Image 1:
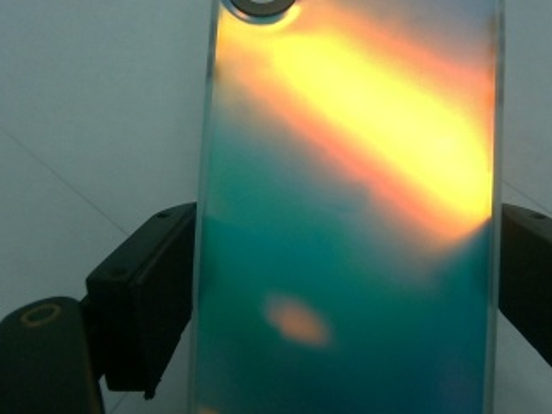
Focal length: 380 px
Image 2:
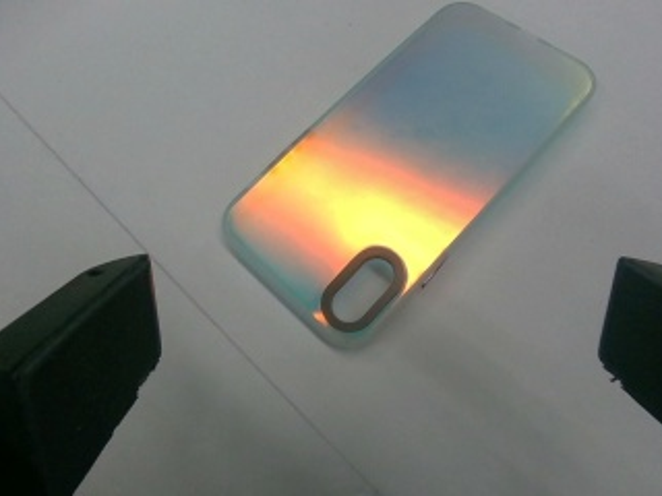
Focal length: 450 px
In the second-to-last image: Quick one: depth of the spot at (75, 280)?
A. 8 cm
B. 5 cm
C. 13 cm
C.
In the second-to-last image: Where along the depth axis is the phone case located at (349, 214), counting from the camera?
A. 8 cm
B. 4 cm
A.
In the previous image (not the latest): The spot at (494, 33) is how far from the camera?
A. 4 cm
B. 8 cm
B.
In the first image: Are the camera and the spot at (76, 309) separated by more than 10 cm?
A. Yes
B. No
B.
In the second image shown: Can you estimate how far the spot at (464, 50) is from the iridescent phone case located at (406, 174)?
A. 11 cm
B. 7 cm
B.
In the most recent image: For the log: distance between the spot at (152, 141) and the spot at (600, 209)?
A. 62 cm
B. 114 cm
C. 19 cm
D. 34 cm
C.
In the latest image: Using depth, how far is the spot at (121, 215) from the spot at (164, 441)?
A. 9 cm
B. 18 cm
A.
